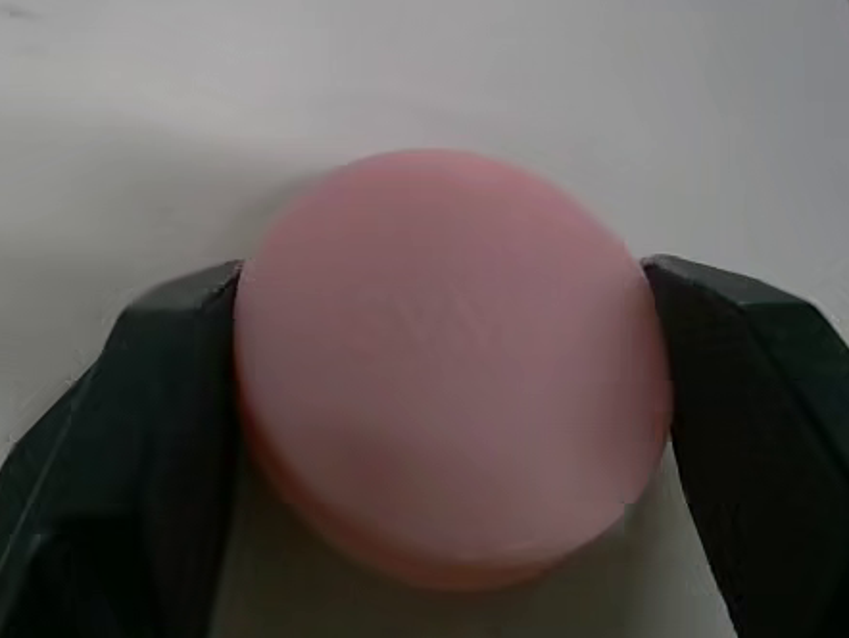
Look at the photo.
Along the viewing direction, how far away is the round pink makeup sponge at 452,375 in inches?
~3.0 inches
How wide does the round pink makeup sponge at 452,375 measure in inches?
~1.8 inches
